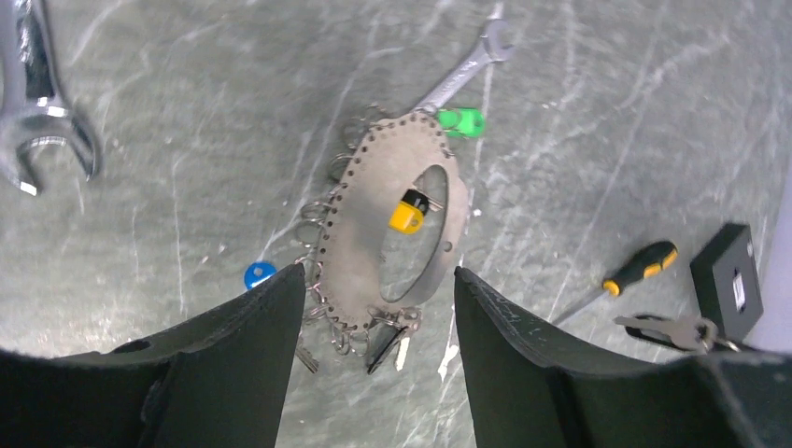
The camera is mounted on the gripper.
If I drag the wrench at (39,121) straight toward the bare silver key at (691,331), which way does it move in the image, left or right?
Right
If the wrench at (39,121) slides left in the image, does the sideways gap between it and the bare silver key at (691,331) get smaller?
No
